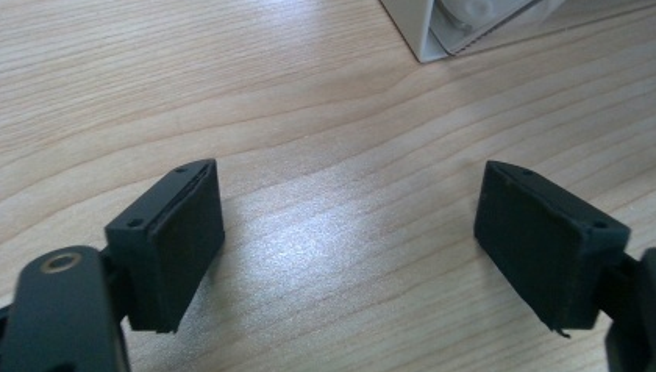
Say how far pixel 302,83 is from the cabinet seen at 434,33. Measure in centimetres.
5
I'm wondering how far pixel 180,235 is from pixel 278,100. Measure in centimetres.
7
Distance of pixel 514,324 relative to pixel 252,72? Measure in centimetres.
12
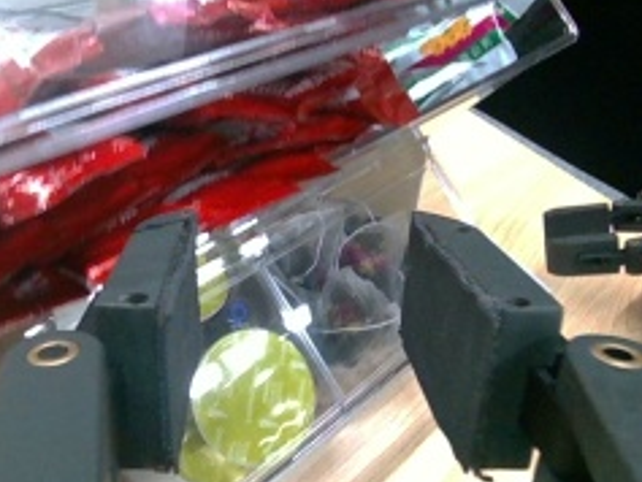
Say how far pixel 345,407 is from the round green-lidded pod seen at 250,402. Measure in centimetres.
4
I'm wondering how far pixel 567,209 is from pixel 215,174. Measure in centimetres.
34
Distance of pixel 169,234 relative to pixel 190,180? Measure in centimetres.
3
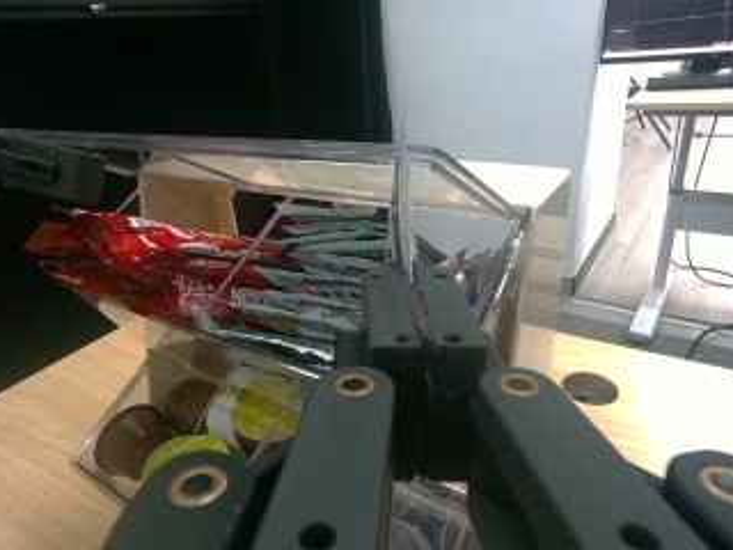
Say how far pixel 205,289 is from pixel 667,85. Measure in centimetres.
160
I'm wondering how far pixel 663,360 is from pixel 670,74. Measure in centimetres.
145
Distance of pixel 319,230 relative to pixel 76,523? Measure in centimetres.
32
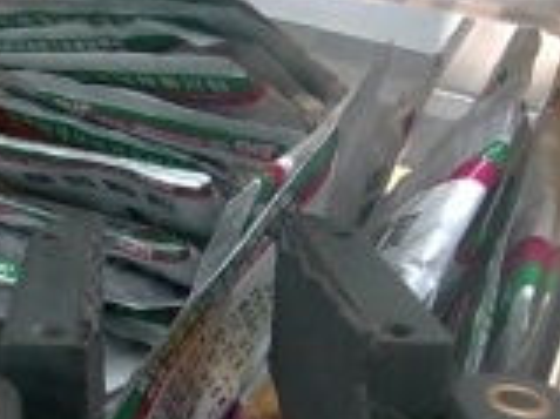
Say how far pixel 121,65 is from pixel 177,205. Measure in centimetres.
3
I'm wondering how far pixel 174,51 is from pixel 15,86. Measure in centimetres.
4
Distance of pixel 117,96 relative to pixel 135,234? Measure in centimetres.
3
